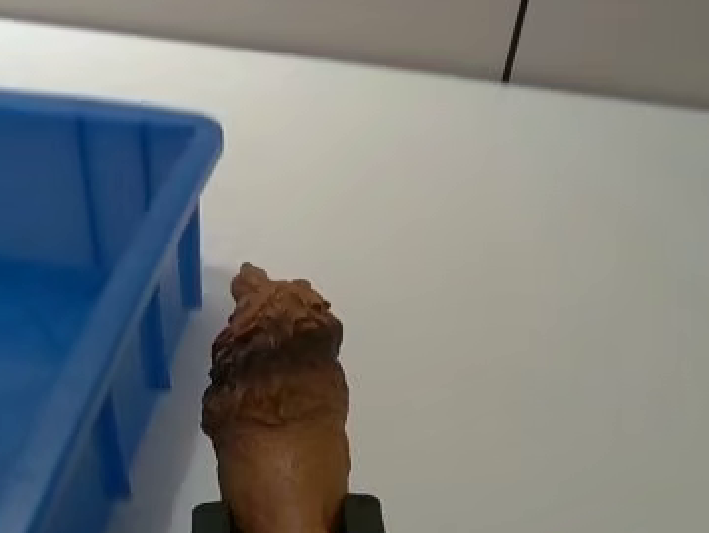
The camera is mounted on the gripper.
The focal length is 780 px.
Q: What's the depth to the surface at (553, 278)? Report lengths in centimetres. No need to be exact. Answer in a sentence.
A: Its depth is about 34 cm.
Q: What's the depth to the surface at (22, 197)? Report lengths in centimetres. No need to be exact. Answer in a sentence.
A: Its depth is about 29 cm.
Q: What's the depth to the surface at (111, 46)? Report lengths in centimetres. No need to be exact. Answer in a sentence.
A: Its depth is about 50 cm.
